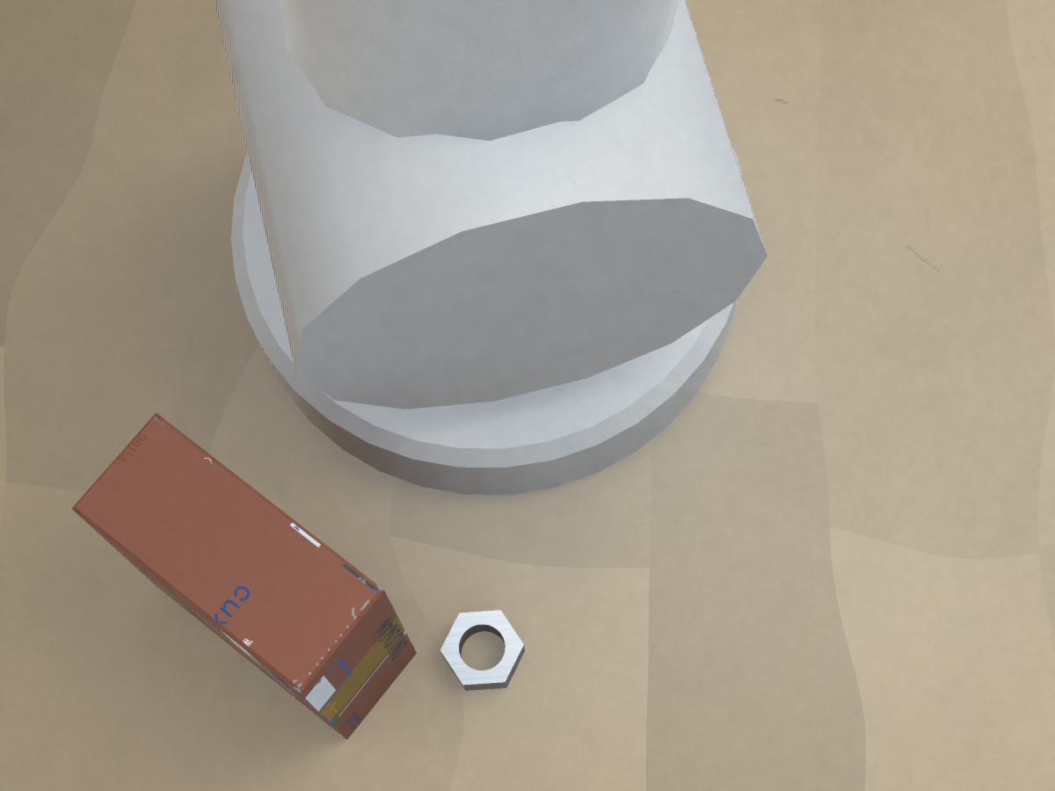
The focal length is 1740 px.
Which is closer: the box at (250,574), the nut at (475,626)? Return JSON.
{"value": "box"}
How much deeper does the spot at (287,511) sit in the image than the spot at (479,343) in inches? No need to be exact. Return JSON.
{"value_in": 3}
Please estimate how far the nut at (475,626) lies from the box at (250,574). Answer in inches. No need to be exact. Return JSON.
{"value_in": 3}
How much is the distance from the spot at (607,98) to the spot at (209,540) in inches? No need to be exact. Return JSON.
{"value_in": 5}
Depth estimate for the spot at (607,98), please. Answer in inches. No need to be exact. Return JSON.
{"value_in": 14}
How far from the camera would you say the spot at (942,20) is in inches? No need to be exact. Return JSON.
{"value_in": 21}
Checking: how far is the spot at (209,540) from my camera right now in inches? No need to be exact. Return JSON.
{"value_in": 16}
